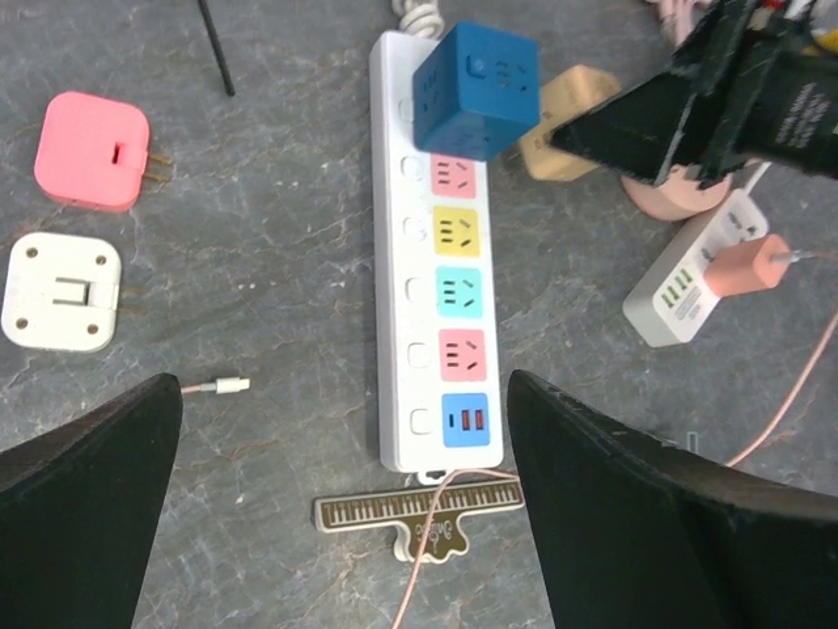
Operator: Would a right-to-left scan of this photo reach the white adapter seen at x=60, y=291 before the piano-print tag seen at x=420, y=507?
a: no
b: yes
Robot: a
Operator: To stop the piano-print tag seen at x=420, y=507 from being pushed sideways into the white adapter seen at x=60, y=291, which side of the piano-print tag seen at x=420, y=507 should a stopper go on, left or right, as the camera sees it?
a: left
b: right
Robot: a
Operator: Calling sorted(objects, key=lambda o: o.y) on pixel coordinates with y pointing down, which is last, the white adapter seen at x=60, y=291 or the pink adapter seen at x=93, y=151?
a: the white adapter
b: the pink adapter
Robot: a
Operator: Which side of the photo, bottom or top, should a crop start from so that the pink adapter seen at x=93, y=151 disappears before the piano-print tag seen at x=420, y=507?
a: bottom
b: top
Robot: b
